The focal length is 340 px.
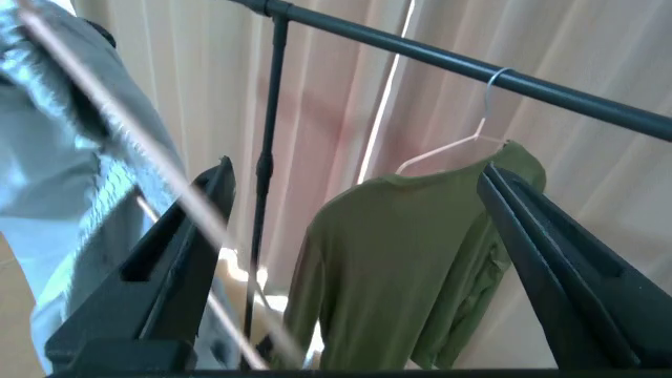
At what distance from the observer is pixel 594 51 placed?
1.676 ft

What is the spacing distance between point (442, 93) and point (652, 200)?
1.304ft

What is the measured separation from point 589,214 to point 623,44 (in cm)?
30.4

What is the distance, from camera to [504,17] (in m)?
0.538

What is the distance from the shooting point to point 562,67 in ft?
1.777

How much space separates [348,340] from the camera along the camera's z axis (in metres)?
0.563

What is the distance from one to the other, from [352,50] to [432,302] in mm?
502

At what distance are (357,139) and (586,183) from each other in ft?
1.473

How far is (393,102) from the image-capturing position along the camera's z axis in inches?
27.63

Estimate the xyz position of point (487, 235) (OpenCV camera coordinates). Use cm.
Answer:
(23.0, 6.8, 51.3)

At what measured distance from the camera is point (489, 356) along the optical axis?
94.8 centimetres

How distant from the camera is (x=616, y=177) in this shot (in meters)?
0.584

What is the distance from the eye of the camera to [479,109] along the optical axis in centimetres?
63.5

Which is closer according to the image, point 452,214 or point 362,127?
point 452,214

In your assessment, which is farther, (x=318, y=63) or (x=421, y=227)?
(x=318, y=63)

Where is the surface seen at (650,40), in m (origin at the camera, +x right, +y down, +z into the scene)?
(0.442, -0.211, 0.474)

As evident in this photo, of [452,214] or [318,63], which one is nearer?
[452,214]

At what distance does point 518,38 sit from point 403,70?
0.650ft

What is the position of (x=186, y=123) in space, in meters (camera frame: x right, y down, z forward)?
(-0.453, -0.204, 1.034)

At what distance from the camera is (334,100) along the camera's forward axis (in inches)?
29.73

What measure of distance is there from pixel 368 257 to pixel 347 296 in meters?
0.068
